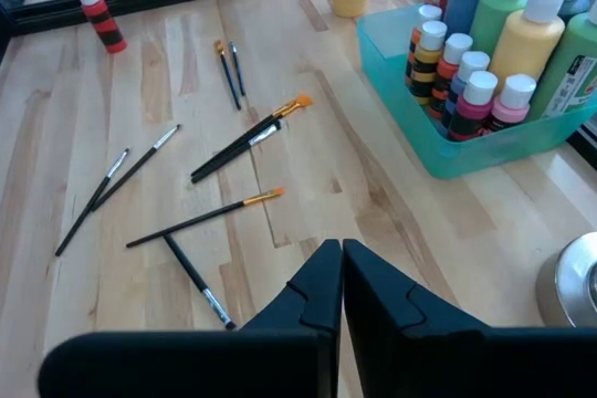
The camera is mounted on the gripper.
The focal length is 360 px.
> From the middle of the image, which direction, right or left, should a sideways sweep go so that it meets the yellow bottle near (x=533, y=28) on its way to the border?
right
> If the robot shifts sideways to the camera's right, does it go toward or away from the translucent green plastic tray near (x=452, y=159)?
toward
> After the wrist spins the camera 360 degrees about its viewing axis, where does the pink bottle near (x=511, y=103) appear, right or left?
right
